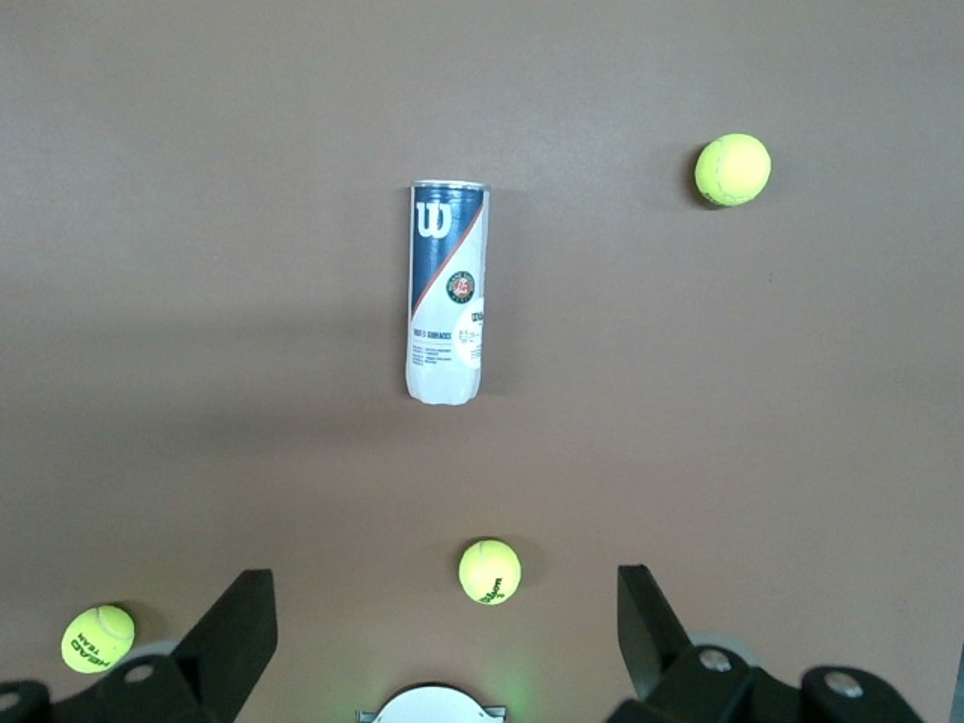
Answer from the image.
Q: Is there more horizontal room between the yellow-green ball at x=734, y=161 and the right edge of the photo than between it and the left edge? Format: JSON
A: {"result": "no"}
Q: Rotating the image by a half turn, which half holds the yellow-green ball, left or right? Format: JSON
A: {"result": "left"}
